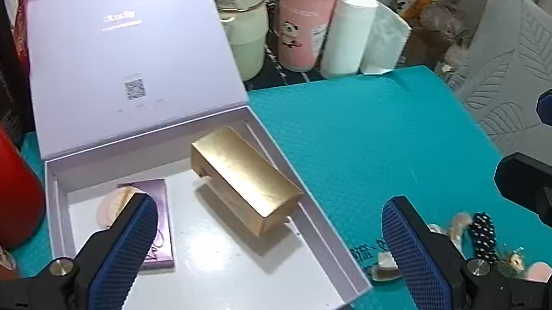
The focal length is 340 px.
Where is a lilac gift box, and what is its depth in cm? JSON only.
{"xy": [338, 256], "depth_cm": 25.2}
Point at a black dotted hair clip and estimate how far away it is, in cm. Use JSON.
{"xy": [484, 234], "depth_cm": 28.9}
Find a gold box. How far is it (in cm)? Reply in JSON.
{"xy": [245, 181], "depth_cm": 27.7}
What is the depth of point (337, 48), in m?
0.481
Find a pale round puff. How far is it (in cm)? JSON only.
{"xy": [110, 205], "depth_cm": 27.9}
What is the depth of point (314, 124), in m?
0.416
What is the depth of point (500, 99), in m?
0.478
